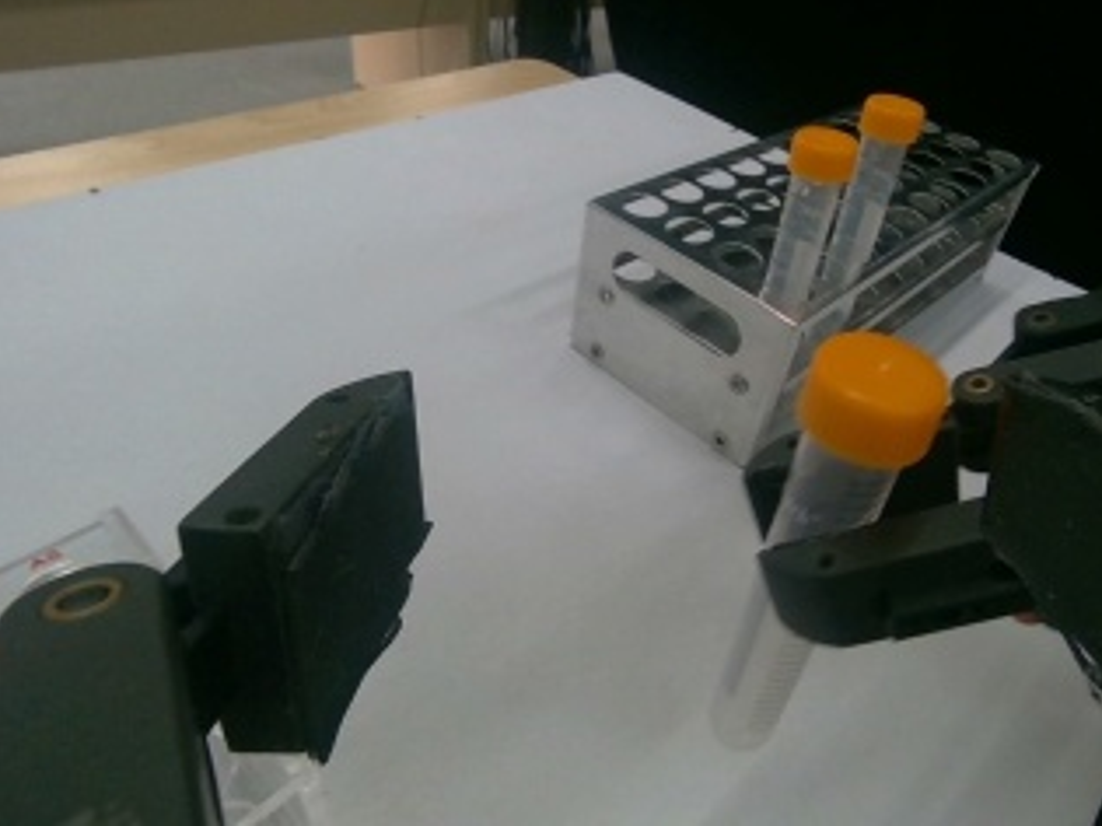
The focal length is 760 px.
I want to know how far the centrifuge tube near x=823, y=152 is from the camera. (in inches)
~9.3 in

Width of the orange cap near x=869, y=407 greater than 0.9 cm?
Yes

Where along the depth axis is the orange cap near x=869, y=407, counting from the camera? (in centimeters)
~11.2 cm

